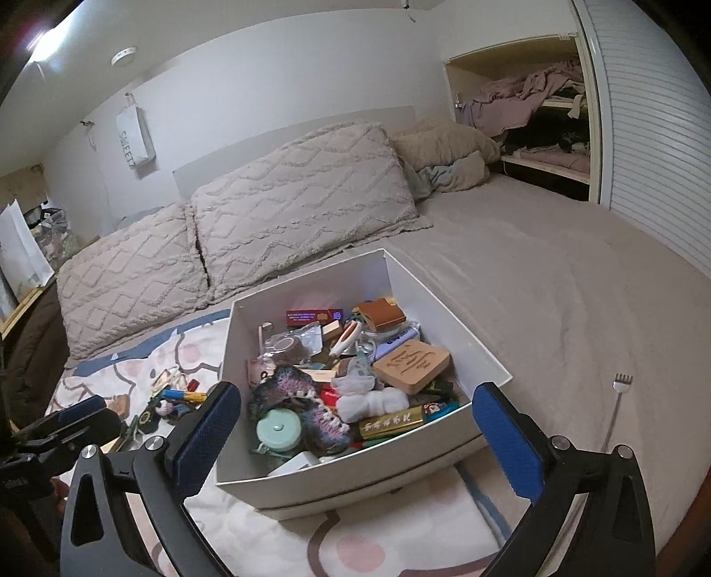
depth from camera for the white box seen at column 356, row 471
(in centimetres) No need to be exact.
19 cm
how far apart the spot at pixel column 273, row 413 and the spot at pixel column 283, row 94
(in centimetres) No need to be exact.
122 cm
